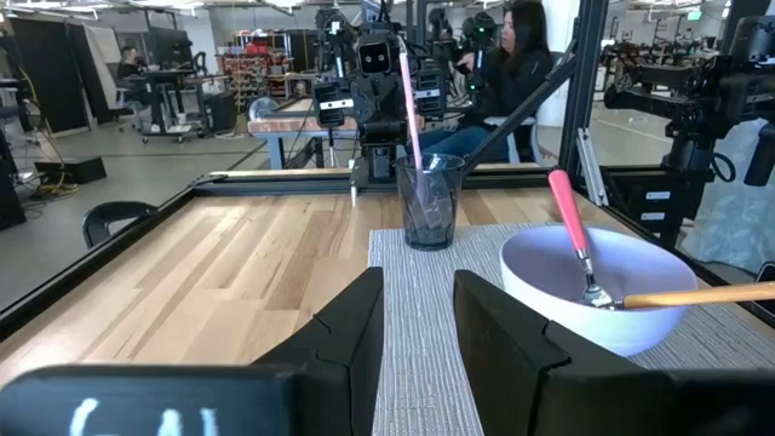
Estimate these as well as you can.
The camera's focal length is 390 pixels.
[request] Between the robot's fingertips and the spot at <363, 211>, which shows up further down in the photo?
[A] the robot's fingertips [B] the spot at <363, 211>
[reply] [A] the robot's fingertips
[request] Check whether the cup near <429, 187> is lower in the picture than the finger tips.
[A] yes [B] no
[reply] [B] no
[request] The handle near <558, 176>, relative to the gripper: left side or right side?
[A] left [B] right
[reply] [B] right
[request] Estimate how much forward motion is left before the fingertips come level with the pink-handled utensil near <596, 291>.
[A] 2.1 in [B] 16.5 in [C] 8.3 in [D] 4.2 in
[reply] [C] 8.3 in
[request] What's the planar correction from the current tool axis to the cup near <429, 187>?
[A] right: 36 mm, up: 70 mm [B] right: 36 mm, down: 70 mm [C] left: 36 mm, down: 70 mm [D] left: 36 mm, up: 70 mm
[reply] [B] right: 36 mm, down: 70 mm
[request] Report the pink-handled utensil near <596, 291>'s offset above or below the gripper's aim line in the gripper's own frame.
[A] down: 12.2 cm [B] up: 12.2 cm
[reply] [A] down: 12.2 cm
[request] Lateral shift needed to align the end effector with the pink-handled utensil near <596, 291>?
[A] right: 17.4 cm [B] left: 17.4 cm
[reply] [A] right: 17.4 cm
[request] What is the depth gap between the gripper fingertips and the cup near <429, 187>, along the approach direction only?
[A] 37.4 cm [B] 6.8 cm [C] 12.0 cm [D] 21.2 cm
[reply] [A] 37.4 cm
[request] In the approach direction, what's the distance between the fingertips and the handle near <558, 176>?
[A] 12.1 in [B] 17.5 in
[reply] [A] 12.1 in
